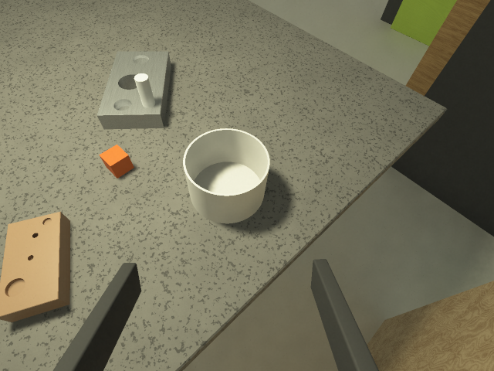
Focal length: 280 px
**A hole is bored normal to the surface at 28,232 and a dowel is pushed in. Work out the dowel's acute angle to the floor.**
About 90 degrees

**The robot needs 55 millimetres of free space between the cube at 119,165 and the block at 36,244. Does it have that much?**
Yes

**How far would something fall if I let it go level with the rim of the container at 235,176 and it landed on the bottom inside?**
About 67 millimetres

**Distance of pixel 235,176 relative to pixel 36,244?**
About 253 millimetres

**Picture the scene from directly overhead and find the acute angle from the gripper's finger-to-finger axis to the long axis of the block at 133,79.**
About 86 degrees

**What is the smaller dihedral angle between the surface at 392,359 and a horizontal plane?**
About 90 degrees

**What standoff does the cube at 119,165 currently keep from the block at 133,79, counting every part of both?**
About 60 millimetres

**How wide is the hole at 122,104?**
About 27 millimetres

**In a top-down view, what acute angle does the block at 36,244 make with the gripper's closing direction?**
About 72 degrees

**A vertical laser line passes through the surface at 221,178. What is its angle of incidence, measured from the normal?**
About 0 degrees

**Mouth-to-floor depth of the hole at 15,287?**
About 5 millimetres

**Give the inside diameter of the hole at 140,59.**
About 29 millimetres

